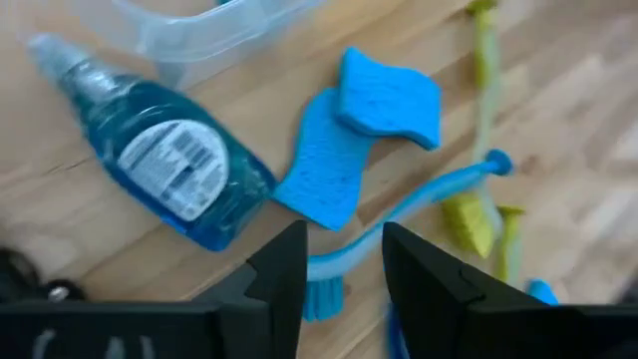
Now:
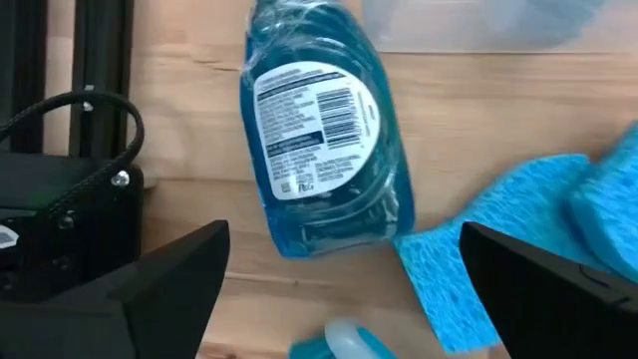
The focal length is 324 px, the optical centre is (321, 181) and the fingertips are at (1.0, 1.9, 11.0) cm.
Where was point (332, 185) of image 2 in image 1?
[218, 190]
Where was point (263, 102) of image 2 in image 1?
[136, 170]
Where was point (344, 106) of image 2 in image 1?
[192, 140]
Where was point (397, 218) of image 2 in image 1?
[264, 182]
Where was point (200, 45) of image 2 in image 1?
[38, 161]
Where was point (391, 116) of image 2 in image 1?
[222, 128]
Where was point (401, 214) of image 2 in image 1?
[264, 178]
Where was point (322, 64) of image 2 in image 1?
[159, 124]
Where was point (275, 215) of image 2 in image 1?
[197, 230]
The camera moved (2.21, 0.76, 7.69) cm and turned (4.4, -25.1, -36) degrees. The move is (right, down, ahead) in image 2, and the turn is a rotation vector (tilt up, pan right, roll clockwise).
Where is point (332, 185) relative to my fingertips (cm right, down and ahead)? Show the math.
Same point in image 1: (218, 190)
Lens distortion: small
With the camera's turn undone = (218, 190) rotated by (-4.4, 25.1, 36) degrees = (361, 196)
Disparity in x = 361 - 332 = 29 px
Pixels from centre = 361 - 321 = 40 px
Depth = (focal length * move right - pixels from centre * move ahead) / disparity = (324 * 2.21 - 40 * 7.69) / 29 = (716.04 - 307.6) / 29 = 408.44 / 29 = 14.1 cm
Right of the camera = (x - centre x) * depth / focal length = (332 - 321) * 14.1 / 324 = 0.5 cm
Down from the camera = (y - centre y) * depth / focal length = (185 - 181) * 14.1 / 324 = 0.2 cm
Offset = (right, down, depth) - fingertips = (0.5, 0.2, 14.1) - (1.0, 1.9, 11.0) = (-0.5, -1.7, 3.1) cm
Between the fingers? no
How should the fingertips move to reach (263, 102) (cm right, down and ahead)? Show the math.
Same point in image 1: (136, 170)
Lens distortion: small
With the camera's turn undone = (136, 170) rotated by (-4.4, 25.1, 36) degrees = (316, 141)
Disparity in x = 316 - 263 = 53 px
Pixels from centre = 316 - 321 = -5 px
Depth = (focal length * move right - pixels from centre * move ahead) / disparity = (324 * 2.21 - (-5) * 7.69) / 53 = (716.04 - (-38.45)) / 53 = 754.49 / 53 = 14.2 cm
Right of the camera = (x - centre x) * depth / focal length = (263 - 321) * 14.2 / 324 = -2.5 cm
Down from the camera = (y - centre y) * depth / focal length = (102 - 181) * 14.2 / 324 = -3.5 cm
Offset = (right, down, depth) - fingertips = (-2.5, -3.5, 14.2) - (1.0, 1.9, 11.0) = (-3.5, -5.4, 3.2) cm
Between the fingers? no
